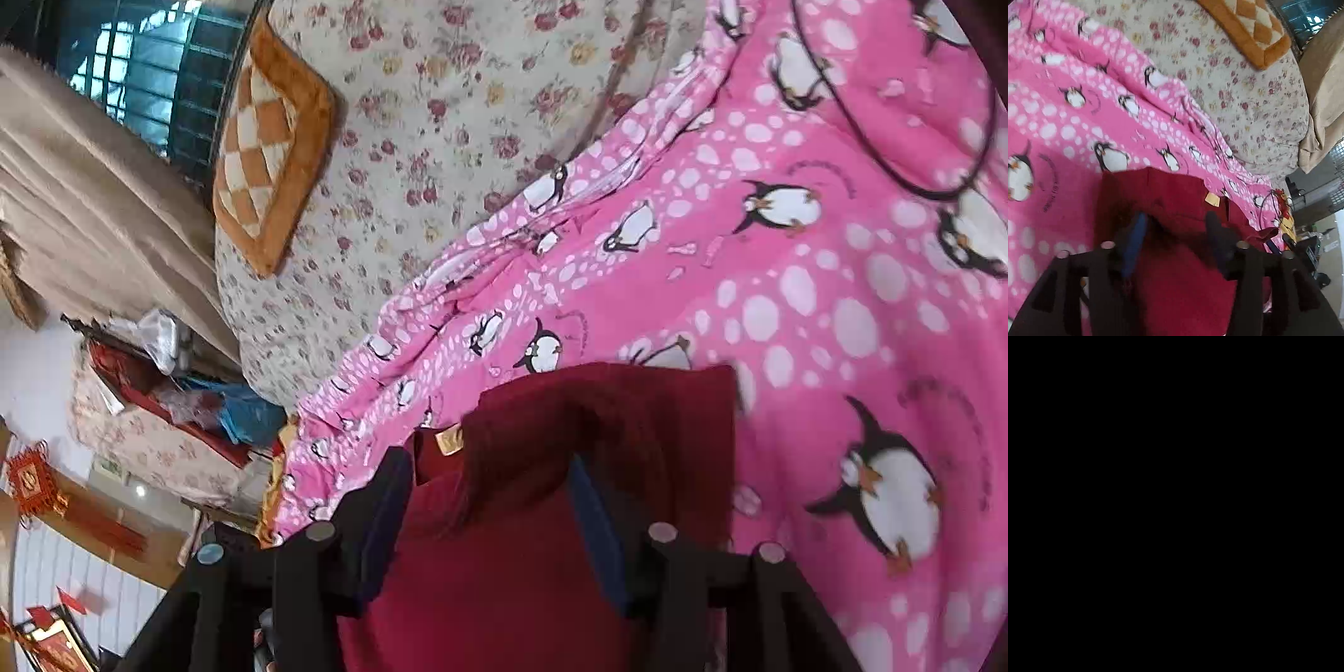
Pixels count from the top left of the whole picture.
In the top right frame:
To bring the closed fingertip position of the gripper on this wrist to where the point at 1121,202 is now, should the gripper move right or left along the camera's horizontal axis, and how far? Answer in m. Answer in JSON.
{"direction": "left", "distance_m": 0.052}

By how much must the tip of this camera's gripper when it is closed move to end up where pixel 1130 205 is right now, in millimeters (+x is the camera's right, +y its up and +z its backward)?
(-44, 3, -17)

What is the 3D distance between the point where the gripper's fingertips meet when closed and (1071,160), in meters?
0.113

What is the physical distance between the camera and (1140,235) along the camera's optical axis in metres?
0.096

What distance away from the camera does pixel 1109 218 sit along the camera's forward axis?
0.129 metres

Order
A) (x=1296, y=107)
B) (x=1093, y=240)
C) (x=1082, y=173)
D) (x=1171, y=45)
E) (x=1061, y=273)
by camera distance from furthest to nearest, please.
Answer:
(x=1296, y=107) > (x=1171, y=45) > (x=1082, y=173) > (x=1093, y=240) > (x=1061, y=273)

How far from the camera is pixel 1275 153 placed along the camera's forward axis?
0.617 meters

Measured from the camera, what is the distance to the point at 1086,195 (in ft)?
0.424

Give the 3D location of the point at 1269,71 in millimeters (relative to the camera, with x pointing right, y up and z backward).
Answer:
(304, 317, -382)

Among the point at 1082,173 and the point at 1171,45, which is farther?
the point at 1171,45

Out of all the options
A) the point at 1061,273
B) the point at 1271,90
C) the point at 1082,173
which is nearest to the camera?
the point at 1061,273

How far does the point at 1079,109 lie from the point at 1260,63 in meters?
0.477

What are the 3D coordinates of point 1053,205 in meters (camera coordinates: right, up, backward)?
(-0.102, -0.030, -0.101)

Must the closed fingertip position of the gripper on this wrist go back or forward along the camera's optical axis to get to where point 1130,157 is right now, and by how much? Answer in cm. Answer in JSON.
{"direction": "forward", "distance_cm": 7.4}

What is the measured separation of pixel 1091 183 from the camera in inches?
5.48

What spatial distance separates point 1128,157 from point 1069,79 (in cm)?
16.5

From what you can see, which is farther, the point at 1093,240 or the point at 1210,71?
the point at 1210,71

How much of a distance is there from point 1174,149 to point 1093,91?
0.182 m

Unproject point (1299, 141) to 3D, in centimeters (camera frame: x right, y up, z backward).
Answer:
(66.6, 15.1, -65.9)

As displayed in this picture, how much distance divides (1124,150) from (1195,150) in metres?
0.217

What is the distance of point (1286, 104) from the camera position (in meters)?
0.475

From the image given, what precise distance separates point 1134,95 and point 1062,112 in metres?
0.170

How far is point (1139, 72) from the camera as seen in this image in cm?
26.3

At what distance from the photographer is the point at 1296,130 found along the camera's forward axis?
0.574 metres

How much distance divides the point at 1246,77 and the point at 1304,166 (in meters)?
0.708

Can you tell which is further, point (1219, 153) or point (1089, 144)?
point (1219, 153)

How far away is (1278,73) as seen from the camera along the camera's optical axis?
0.388m
